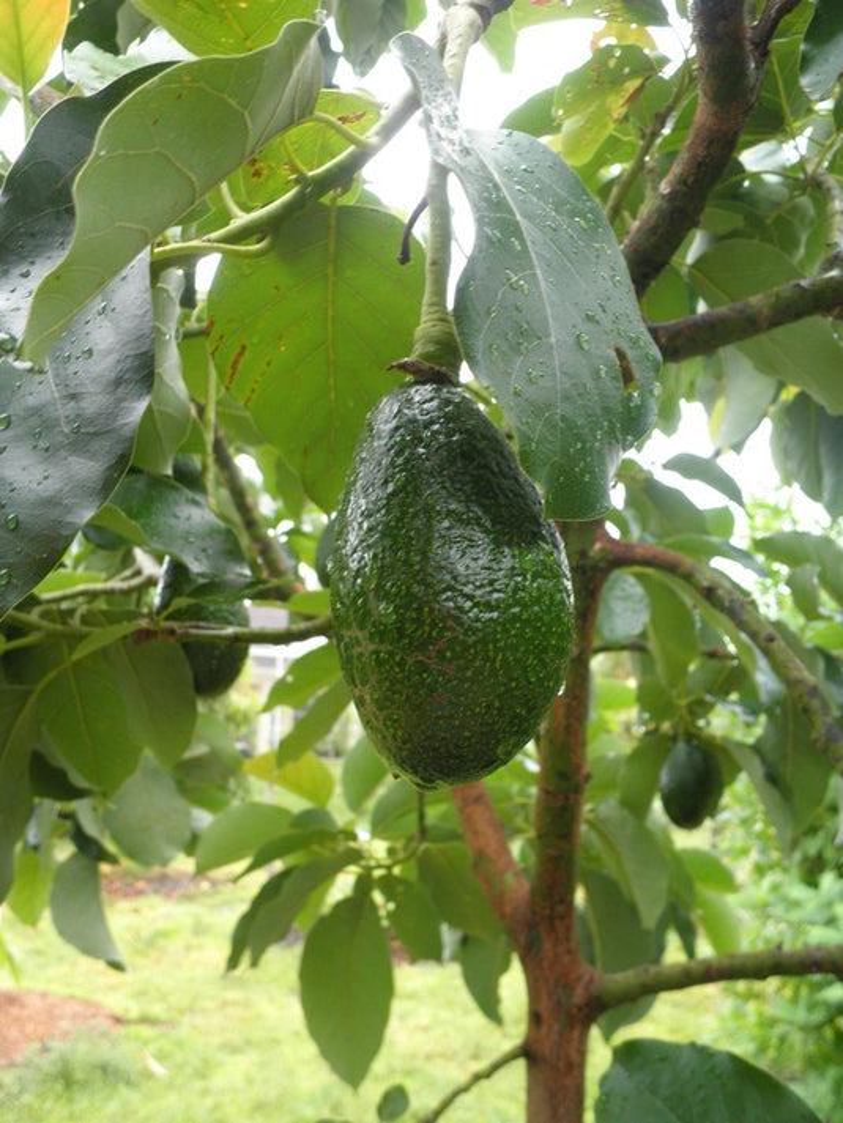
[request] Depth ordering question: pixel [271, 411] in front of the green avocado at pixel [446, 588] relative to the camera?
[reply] No.
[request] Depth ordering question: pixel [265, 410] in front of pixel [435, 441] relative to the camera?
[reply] No.
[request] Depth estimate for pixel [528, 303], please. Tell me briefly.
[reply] Pixel [528, 303] sits 46.4 cm from the camera.
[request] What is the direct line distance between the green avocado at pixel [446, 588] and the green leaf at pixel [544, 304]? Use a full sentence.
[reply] The actual distance between the green avocado at pixel [446, 588] and the green leaf at pixel [544, 304] is close to 9.0 cm.
